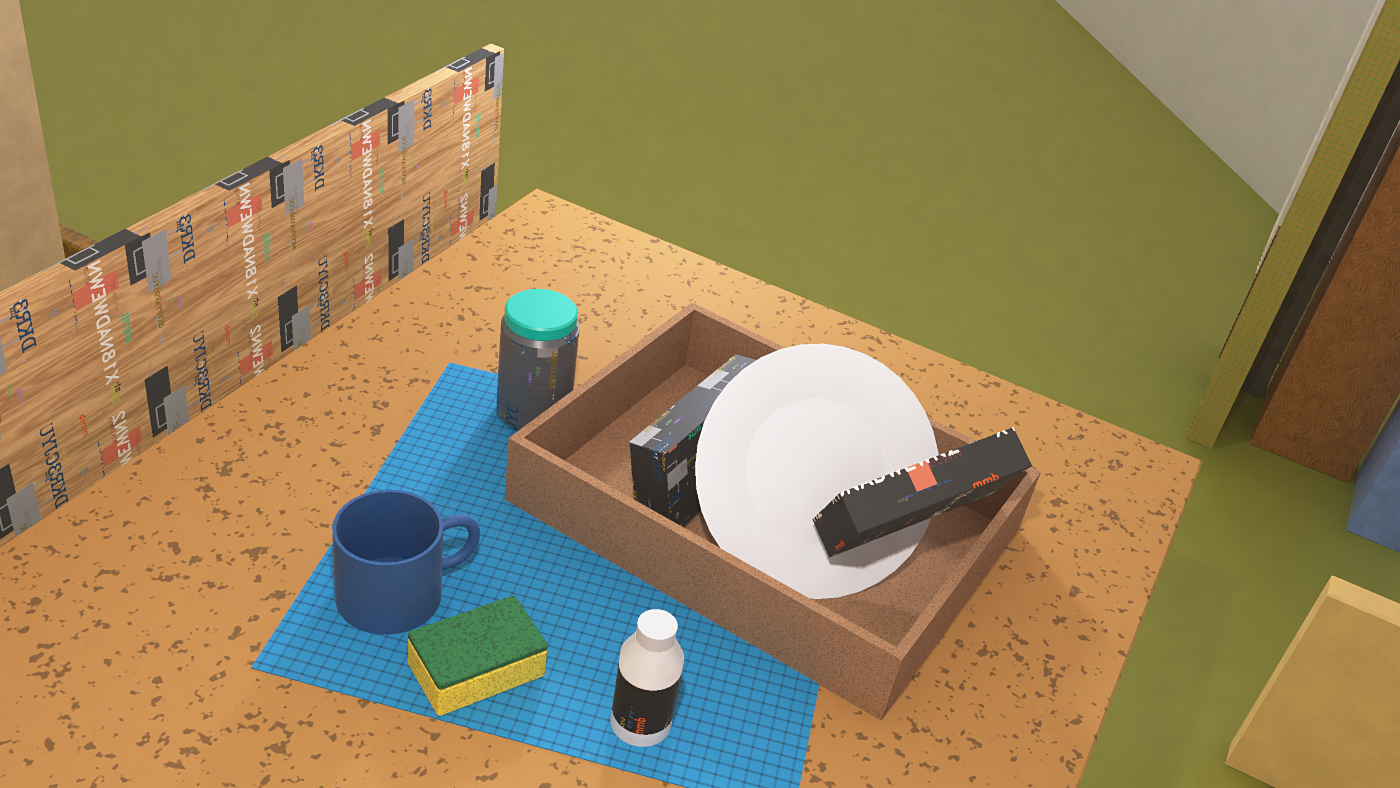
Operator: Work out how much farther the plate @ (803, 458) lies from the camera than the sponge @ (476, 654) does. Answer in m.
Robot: roughly 0.17 m
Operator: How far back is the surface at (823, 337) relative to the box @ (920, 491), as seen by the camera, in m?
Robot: roughly 0.41 m
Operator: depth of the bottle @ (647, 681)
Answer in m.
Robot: roughly 1.01 m
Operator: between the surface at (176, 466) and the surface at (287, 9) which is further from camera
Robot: the surface at (287, 9)
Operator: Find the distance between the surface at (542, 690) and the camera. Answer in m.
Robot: roughly 1.09 m
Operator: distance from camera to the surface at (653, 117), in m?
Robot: roughly 3.89 m
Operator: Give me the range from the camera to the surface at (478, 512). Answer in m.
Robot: roughly 1.24 m
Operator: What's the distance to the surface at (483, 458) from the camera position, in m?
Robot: roughly 1.30 m
